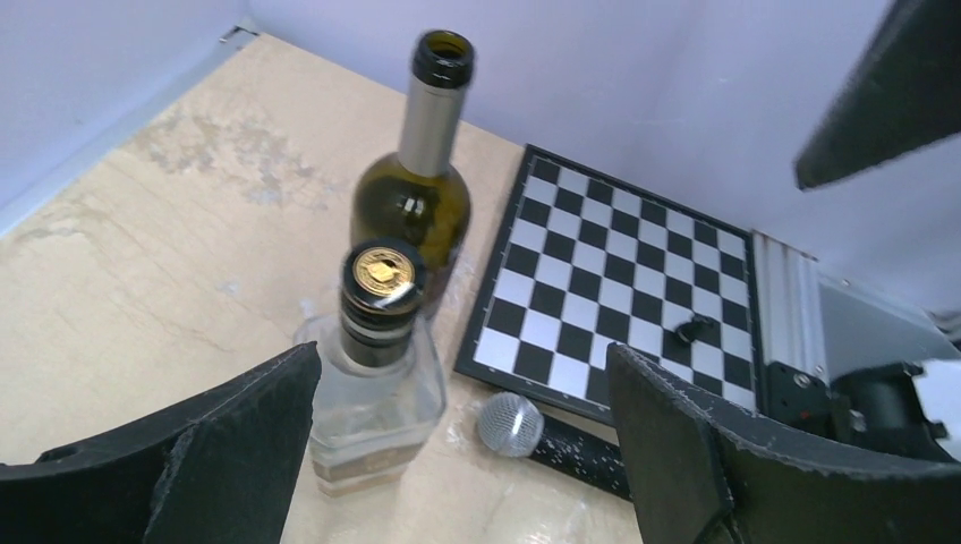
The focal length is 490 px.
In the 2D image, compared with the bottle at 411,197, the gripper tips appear lower.
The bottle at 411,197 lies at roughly 269 mm from the camera.
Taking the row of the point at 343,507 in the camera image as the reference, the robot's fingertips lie above it.
